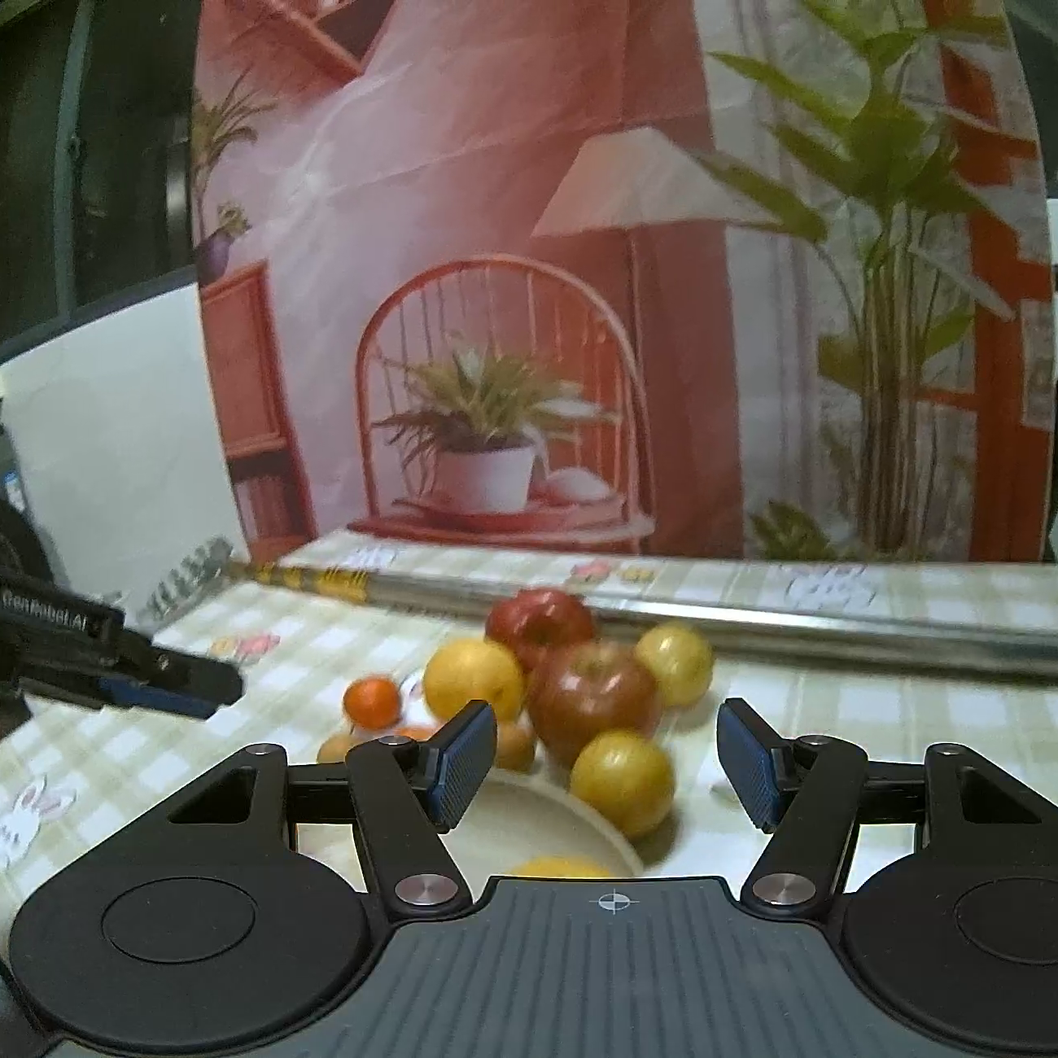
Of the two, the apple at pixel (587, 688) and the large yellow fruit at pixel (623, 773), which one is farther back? apple
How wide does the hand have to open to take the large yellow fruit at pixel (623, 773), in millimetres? 46
